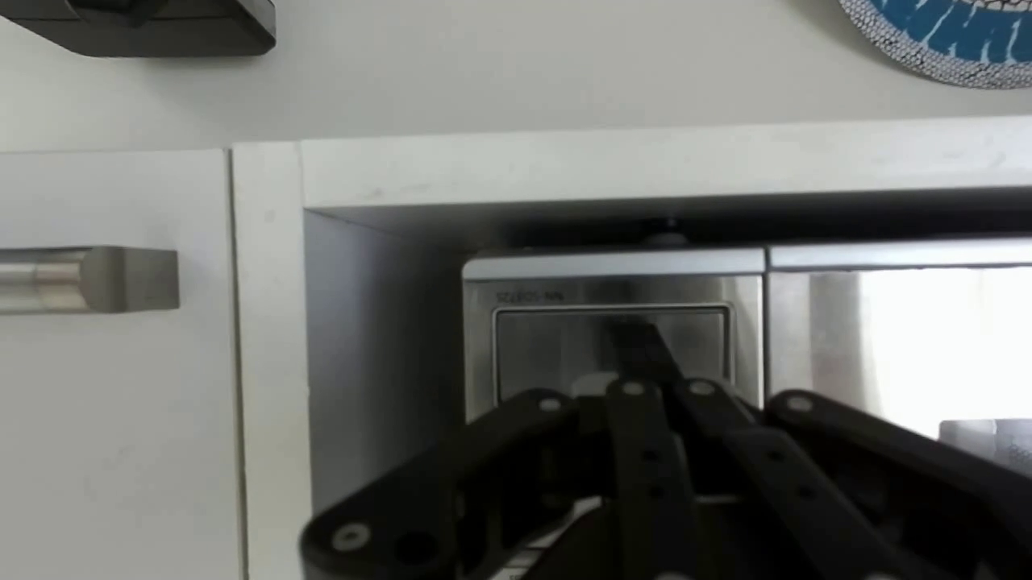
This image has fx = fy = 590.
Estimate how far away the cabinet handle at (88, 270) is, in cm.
13.4
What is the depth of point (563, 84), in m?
0.528
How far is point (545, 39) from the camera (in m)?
0.526
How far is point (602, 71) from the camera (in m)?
0.529
